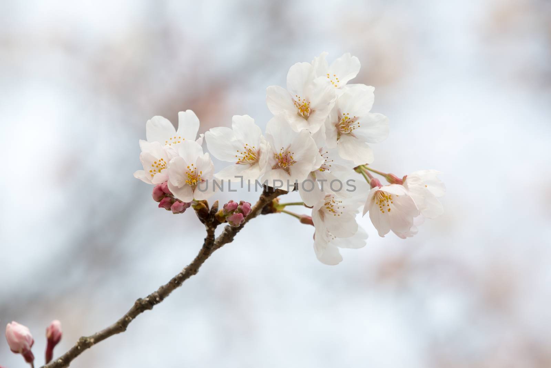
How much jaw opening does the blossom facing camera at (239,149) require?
3.2 cm
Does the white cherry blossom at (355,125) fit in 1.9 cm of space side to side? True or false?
false
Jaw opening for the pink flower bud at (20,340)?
1.4 cm
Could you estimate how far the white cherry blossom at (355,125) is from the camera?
29.1 cm
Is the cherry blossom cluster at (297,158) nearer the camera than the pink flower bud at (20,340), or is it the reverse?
the cherry blossom cluster
